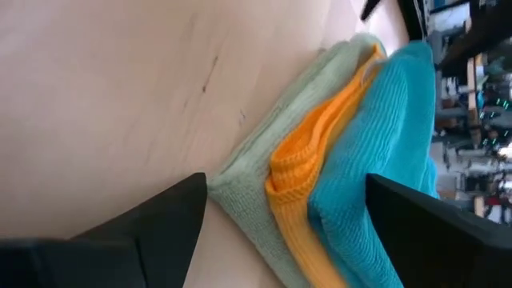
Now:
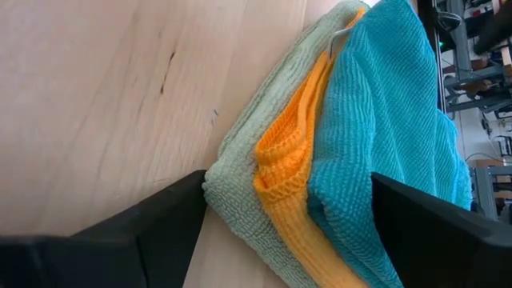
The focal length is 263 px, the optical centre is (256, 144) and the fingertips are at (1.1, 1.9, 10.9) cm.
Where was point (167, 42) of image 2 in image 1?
[214, 45]
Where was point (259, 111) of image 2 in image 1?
[279, 122]
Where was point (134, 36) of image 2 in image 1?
[189, 34]
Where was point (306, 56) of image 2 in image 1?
[327, 79]
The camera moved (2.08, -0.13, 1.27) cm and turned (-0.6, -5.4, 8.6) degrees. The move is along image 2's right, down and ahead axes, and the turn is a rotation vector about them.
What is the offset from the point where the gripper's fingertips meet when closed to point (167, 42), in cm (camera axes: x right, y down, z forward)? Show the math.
In image 1: (214, 45)
Lens distortion: small
Corrected for the turn = (214, 45) rotated by (0.6, 5.4, -8.6) degrees = (225, 49)
Parallax in x = 225 - 167 = 58 px
Pixels from centre = 225 - 256 = -31 px
Depth = (focal length * move right - pixels from centre * move ahead) / parallax = (263 * 2.08 - (-31) * 1.27) / 58 = (547.04 - (-39.37)) / 58 = 586.41 / 58 = 10.1 cm
Right of the camera = (x - centre x) * depth / focal length = (167 - 256) * 10.1 / 263 = -3.4 cm
Down from the camera = (y - centre y) * depth / focal length = (42 - 144) * 10.1 / 263 = -3.9 cm
Offset = (right, down, depth) - fingertips = (-3.4, -3.9, 10.1) - (1.1, 1.9, 10.9) = (-4.5, -5.8, -0.8) cm
Would the fingertips close on that exact spot? no
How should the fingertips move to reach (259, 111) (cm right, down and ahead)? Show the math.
In image 1: (279, 122)
Lens distortion: small
Corrected for the turn = (279, 122) rotated by (0.6, 5.4, -8.6) degrees = (300, 114)
Parallax in x = 300 - 259 = 41 px
Pixels from centre = 300 - 256 = 44 px
Depth = (focal length * move right - pixels from centre * move ahead) / parallax = (263 * 2.08 - 44 * 1.27) / 41 = (547.04 - 55.88) / 41 = 491.16 / 41 = 12.0 cm
Right of the camera = (x - centre x) * depth / focal length = (259 - 256) * 12.0 / 263 = 0.1 cm
Down from the camera = (y - centre y) * depth / focal length = (111 - 144) * 12.0 / 263 = -1.5 cm
Offset = (right, down, depth) - fingertips = (0.1, -1.5, 12.0) - (1.1, 1.9, 10.9) = (-1.0, -3.4, 1.1) cm
Would the fingertips close on that exact spot? no
